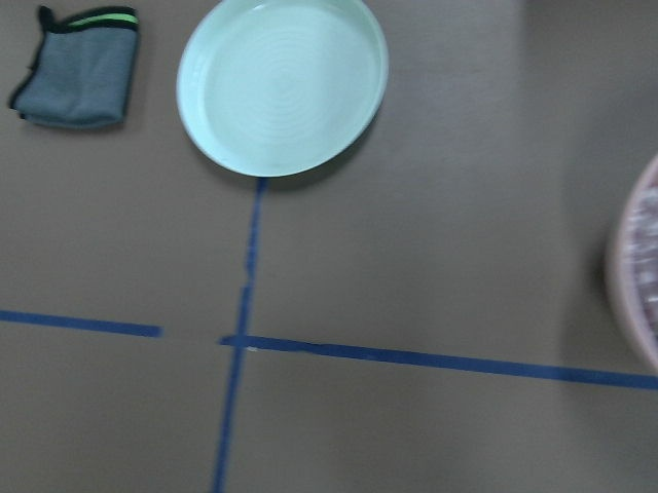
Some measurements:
Pixel <270, 377> lies at roughly 15.6 in from the camera.
The depth of pixel <134, 187> is 17.4 in.
The range from the camera to pixel <282, 298> is 15.9 in.
The camera is separated from pixel <510, 184> by 15.2 in.
The range from the camera to pixel <140, 32> is 18.4 in.
